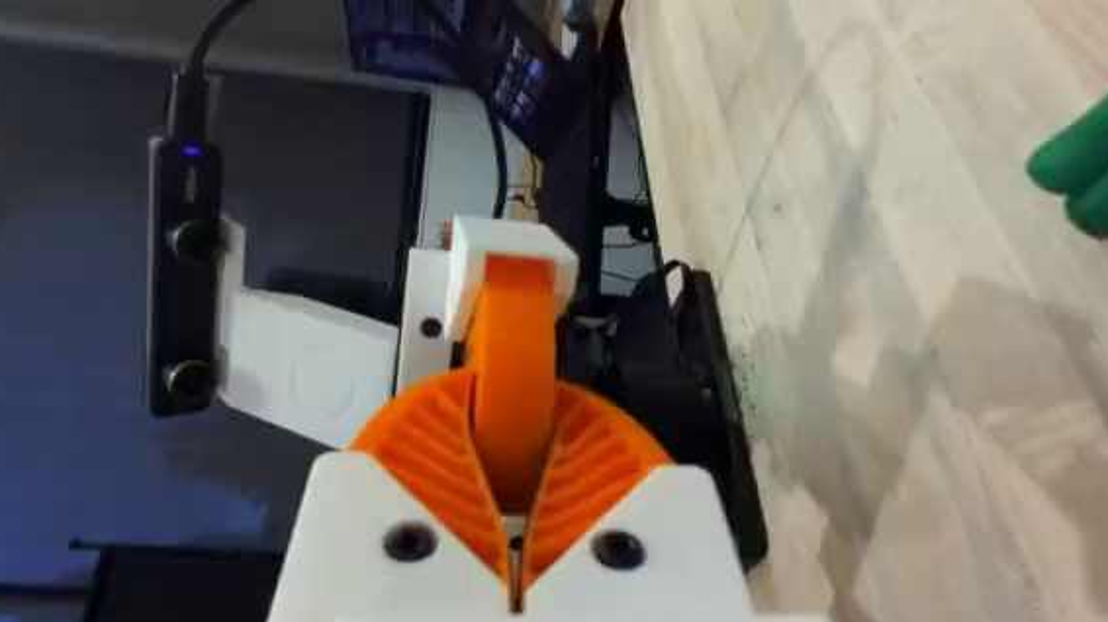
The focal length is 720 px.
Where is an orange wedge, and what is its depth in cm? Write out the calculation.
Pixel: (511, 362)
Opposite edges: (507, 513), (513, 255)
Apparent size = √((513 − 507)² + (513 − 255)²) = 258 px
Real size ≈ 5.6 cm
Distance from the camera = focal length × real size ÷ apparent size = 720 × 5.6 ÷ 258 = 15.6 cm
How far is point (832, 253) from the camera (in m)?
0.340
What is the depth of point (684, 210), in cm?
54.0
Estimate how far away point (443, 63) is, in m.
1.737
